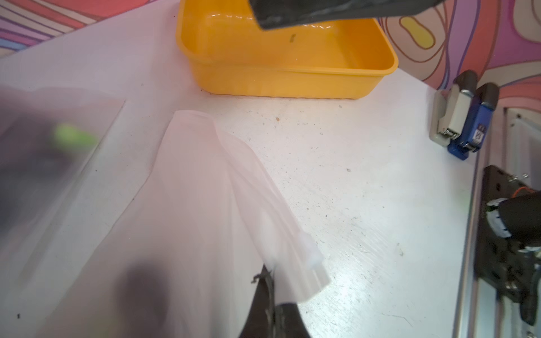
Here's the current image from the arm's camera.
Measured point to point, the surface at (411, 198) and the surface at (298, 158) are 18 cm apart.
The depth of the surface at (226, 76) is 28 cm.
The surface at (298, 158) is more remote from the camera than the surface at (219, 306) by 10 cm.
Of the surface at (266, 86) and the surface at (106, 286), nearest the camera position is the surface at (106, 286).
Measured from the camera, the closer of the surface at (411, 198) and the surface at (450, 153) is the surface at (411, 198).
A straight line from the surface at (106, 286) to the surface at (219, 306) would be 11 cm long.
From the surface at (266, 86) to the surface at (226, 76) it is 6 cm.
